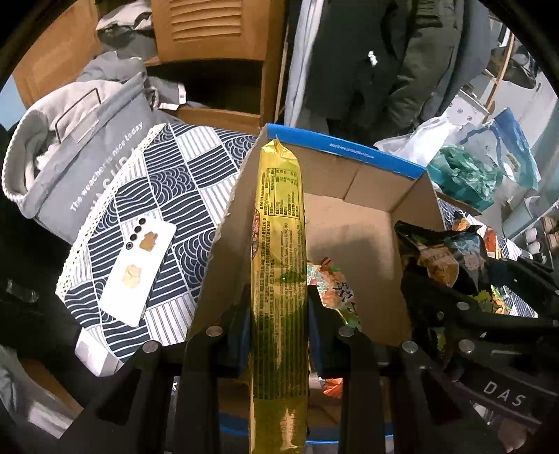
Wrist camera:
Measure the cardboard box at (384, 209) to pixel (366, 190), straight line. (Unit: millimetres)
It comes to 54mm.
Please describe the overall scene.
An open cardboard box with packets inside stands on a blue and white patterned cloth, and black gripper parts extend into the view, with a long golden packet upright in front of the box. A phone-like object lies on the cloth to the left, and a grey fabric item is beyond it. Wooden furniture, dark hanging garments and plastic bags are visible in the background.
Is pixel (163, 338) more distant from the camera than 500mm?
No
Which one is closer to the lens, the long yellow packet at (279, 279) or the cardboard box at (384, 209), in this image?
I'd say the long yellow packet.
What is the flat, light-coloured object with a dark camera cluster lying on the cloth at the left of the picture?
A smartphone, or a phone case
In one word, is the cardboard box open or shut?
Open
